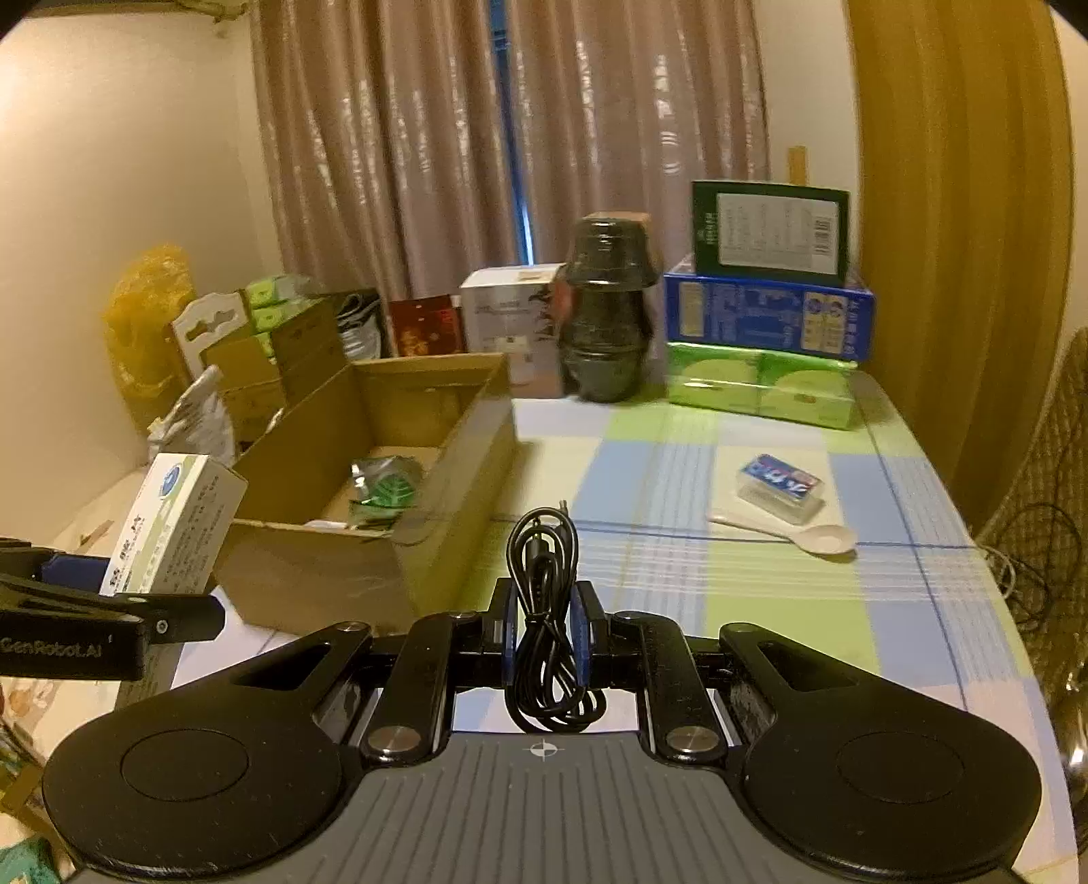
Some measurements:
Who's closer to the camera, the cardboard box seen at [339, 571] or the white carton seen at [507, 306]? cardboard box
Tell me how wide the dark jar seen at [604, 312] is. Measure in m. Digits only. 0.136
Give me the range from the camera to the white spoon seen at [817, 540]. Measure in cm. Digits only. 44.5
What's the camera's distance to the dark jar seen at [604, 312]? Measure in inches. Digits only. 25.9
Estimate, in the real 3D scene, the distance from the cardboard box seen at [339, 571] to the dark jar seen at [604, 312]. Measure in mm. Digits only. 484
